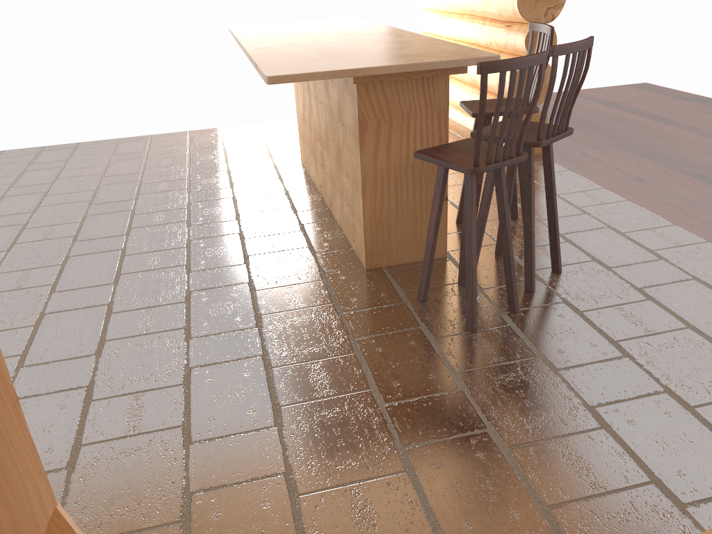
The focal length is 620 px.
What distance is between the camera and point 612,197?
472 cm

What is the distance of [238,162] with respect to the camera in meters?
6.15

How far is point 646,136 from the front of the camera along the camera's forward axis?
6.21m

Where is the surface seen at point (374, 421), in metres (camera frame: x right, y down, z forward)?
(0.08, 0.64, 2.56)

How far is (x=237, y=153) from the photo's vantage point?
6455mm

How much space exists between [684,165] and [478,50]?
2.98 meters

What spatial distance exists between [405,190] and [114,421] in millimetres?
2025

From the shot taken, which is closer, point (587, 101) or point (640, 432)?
point (640, 432)

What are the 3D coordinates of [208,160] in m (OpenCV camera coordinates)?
(-1.50, -1.09, 6.27)

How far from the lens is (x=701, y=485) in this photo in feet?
7.10

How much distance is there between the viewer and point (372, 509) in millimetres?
2147

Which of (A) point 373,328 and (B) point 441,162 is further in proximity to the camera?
(A) point 373,328

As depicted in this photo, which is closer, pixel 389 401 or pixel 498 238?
pixel 389 401

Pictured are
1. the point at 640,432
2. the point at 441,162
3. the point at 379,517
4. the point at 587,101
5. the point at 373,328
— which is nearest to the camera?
the point at 379,517

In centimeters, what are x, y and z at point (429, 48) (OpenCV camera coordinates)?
(42, -124, 350)

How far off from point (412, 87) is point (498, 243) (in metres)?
1.13

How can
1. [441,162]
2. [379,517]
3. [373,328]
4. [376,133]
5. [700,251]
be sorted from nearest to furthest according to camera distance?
[379,517], [441,162], [373,328], [376,133], [700,251]

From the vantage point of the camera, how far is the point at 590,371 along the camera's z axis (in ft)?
9.14

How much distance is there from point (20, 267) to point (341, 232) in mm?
2175

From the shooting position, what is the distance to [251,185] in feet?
17.9

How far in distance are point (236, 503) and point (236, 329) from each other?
121 cm

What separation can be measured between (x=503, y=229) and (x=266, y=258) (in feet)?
5.37

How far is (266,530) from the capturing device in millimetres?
2088
